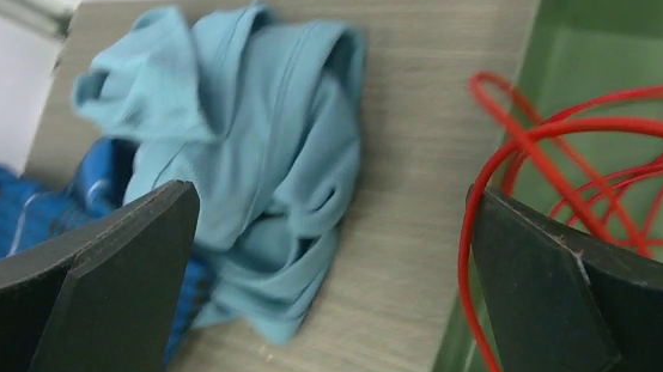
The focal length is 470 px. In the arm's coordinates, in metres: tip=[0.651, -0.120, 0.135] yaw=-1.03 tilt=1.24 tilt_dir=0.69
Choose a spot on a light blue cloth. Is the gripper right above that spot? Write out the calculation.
Light blue cloth: at (247, 171)
Going straight down, the gripper lands at: (419, 233)
Gap right in the image ≈ -0.069 m
Gap up in the image ≈ 0.027 m
Image right, in the arm's axes = (cos(yaw), sin(yaw)) = (cos(-1.03), sin(-1.03)) = (0.515, -0.857)
Image up, in the arm's axes = (-sin(yaw), cos(yaw)) = (0.857, 0.515)
Move = gap right × image right + gap up × image up = -0.069 × (0.515, -0.857) + 0.027 × (0.857, 0.515) = (-0.012, 0.073) m
Goal = tip + move = (0.651, -0.120) + (-0.012, 0.073) = (0.639, -0.047) m
Length of the move = √((-0.012)² + 0.073²) = 0.074 m
Lined up (within 0.02 m)? 0.074 ≥ 0.02, so no
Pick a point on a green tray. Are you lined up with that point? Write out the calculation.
Green tray: at (604, 62)
Going straight down, the gripper lands at: (419, 233)
Gap right in the image ≈ 0.098 m
Gap up in the image ≈ 0.074 m
Image right, in the arm's axes = (cos(yaw), sin(yaw)) = (cos(-1.03), sin(-1.03)) = (0.515, -0.857)
Image up, in the arm's axes = (-sin(yaw), cos(yaw)) = (0.857, 0.515)
Move = gap right × image right + gap up × image up = 0.098 × (0.515, -0.857) + 0.074 × (0.857, 0.515) = (0.114, -0.046) m
Goal = tip + move = (0.651, -0.120) + (0.114, -0.046) = (0.765, -0.166) m
Length of the move = √(0.114² + (-0.046)²) = 0.123 m
Lined up (within 0.02 m)? 0.123 ≥ 0.02, so no
